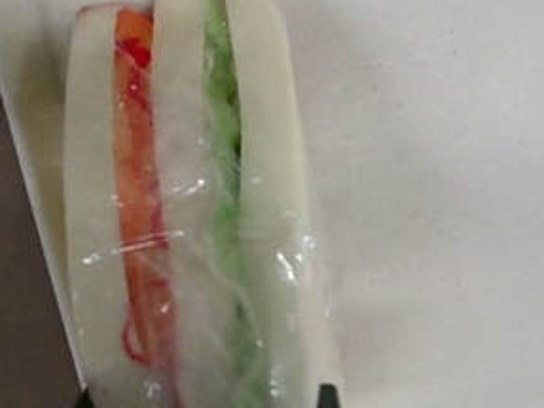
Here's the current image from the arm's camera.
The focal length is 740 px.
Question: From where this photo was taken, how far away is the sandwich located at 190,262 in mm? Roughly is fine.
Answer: ~129 mm.

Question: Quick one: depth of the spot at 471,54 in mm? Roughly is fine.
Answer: ~187 mm.

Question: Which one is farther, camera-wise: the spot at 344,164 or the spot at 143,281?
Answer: The spot at 344,164.

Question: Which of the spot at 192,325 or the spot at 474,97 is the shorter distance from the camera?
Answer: The spot at 192,325.

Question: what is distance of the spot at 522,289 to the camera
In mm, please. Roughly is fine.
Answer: ~211 mm.

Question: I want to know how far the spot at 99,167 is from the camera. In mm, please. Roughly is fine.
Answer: ~137 mm.

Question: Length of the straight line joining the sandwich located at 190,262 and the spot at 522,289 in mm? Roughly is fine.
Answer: ~120 mm.

